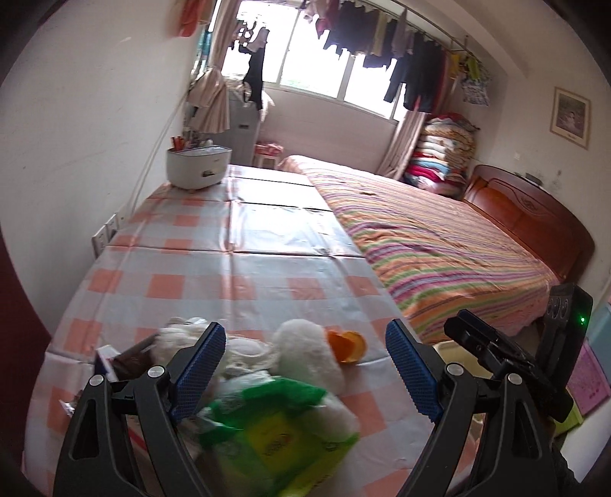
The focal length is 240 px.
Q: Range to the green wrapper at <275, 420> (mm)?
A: 151 millimeters
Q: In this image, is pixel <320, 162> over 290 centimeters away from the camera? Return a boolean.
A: false
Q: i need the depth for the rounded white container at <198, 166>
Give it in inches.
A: 22.7 inches
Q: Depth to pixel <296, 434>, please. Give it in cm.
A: 15.1 centimeters
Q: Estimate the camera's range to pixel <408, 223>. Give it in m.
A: 0.816 meters
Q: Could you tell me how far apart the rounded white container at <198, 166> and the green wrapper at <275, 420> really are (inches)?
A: 25.2 inches
